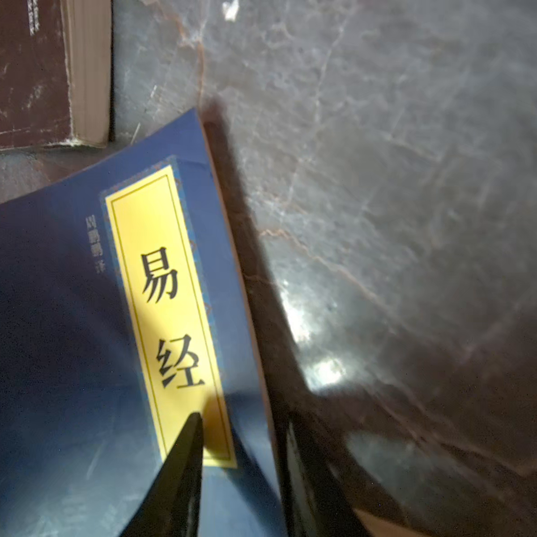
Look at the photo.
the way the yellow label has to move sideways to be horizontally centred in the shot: right.
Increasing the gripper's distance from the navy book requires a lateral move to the right.
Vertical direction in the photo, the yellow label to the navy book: down.
